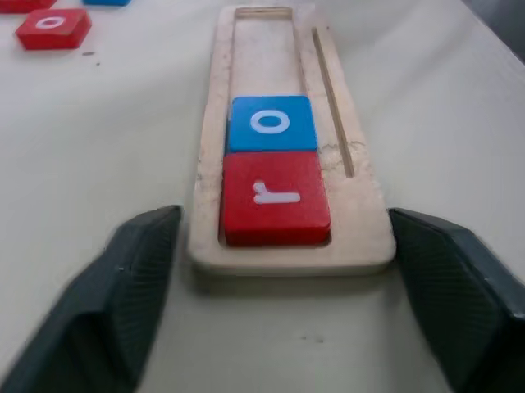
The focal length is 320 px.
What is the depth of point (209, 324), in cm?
9.1
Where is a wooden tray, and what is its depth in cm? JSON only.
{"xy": [272, 51], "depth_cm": 17.3}
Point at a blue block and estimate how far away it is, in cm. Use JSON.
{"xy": [274, 123], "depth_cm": 11.9}
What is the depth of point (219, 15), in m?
0.19
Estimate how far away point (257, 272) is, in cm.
9.5
